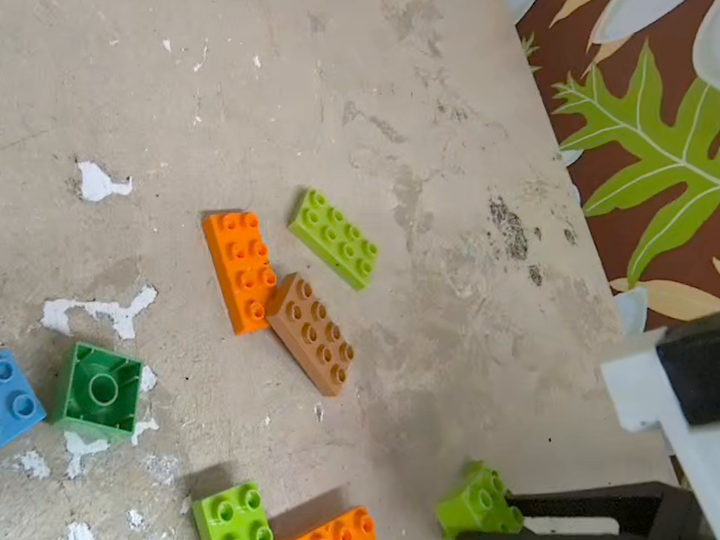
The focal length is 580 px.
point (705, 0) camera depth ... 710 millimetres
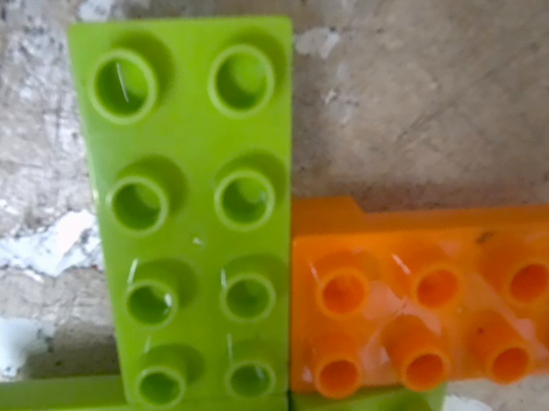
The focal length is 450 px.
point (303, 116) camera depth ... 89 millimetres
